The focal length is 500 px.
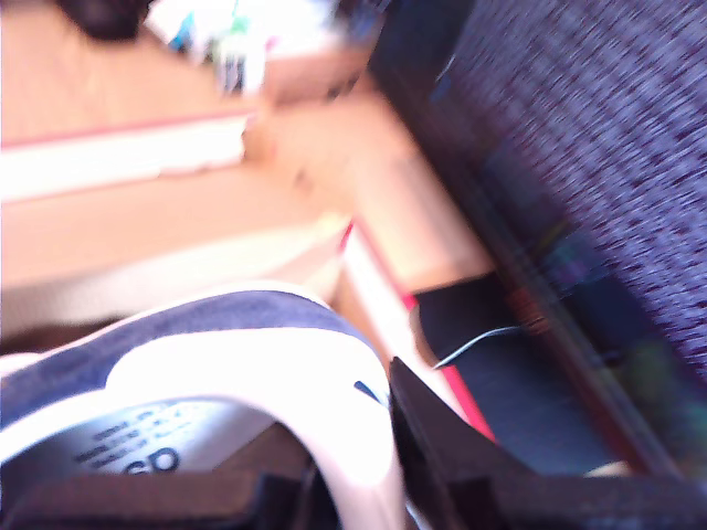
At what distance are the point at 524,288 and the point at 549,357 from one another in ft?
0.151

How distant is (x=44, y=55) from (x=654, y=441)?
69.0 centimetres

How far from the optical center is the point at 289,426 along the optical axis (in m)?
0.086

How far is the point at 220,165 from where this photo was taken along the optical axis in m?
0.504

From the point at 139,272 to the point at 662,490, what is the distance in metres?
0.309

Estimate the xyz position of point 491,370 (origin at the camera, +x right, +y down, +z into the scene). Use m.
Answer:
(0.110, 0.089, 0.422)

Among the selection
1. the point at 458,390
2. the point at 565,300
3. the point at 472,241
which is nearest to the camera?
the point at 565,300

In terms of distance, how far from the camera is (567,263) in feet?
0.992

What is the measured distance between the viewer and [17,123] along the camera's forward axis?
508mm

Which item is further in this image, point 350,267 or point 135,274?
point 350,267

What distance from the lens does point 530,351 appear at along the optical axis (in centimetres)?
44.4

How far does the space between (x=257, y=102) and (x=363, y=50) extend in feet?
0.488

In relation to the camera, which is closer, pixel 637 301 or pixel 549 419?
pixel 637 301

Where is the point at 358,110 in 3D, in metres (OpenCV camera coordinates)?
(-0.002, -0.199, 0.647)

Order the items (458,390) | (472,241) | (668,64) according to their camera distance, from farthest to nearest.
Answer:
(472,241), (458,390), (668,64)

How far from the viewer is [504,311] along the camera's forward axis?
0.450 meters

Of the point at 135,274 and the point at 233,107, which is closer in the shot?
the point at 135,274

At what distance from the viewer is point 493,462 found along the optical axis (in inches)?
3.21

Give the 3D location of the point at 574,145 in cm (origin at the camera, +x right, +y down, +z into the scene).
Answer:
(12.3, -6.9, 29.0)

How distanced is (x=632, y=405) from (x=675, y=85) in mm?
163

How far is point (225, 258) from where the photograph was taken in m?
0.335

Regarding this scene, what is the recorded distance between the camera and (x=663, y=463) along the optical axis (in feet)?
0.848

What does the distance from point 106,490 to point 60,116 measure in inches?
22.74
